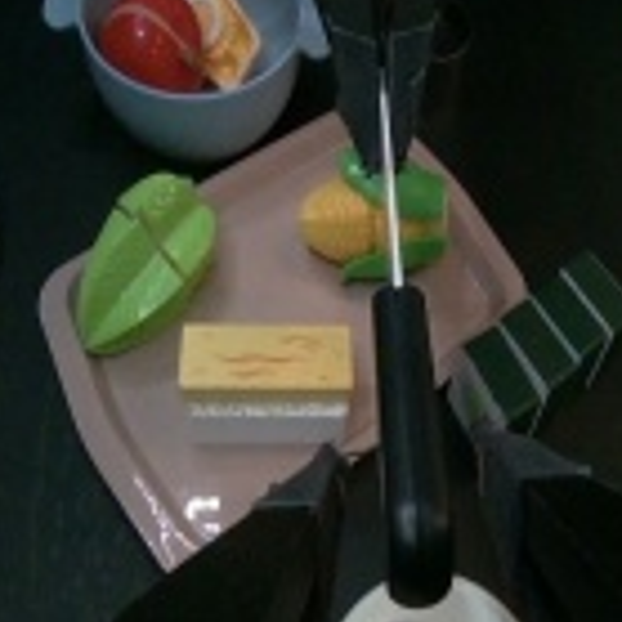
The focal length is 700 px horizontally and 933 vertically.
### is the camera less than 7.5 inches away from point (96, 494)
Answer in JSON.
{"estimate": false}

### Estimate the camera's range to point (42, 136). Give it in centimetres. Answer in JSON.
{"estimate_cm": 49.5}

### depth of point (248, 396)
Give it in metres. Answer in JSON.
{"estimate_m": 0.367}

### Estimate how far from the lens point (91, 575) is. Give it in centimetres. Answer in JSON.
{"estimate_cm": 35.5}

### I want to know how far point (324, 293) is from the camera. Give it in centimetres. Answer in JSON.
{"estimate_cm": 43.4}

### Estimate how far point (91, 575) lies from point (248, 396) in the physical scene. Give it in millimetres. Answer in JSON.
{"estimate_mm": 100}

